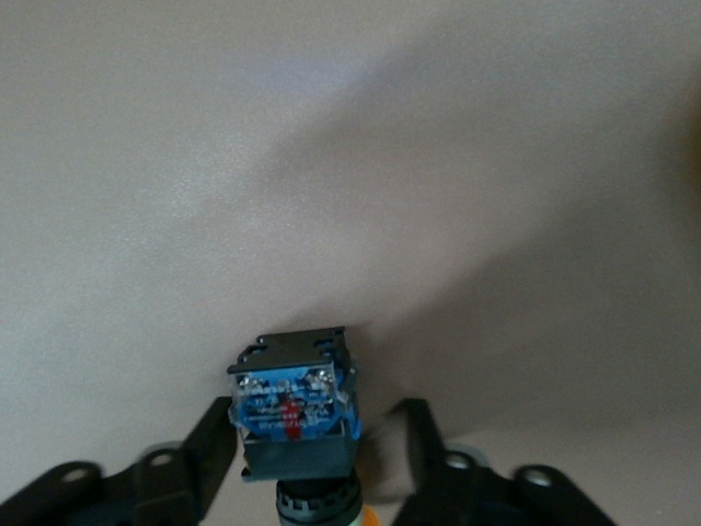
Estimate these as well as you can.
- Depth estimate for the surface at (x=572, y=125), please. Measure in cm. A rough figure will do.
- around 12 cm
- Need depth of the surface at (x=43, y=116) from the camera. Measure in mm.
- around 143 mm
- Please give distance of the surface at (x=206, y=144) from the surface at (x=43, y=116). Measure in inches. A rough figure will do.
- around 2 in
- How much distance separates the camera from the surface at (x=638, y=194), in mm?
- around 127 mm
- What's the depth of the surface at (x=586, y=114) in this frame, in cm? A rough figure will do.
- around 12 cm
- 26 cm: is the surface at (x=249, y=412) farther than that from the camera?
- no
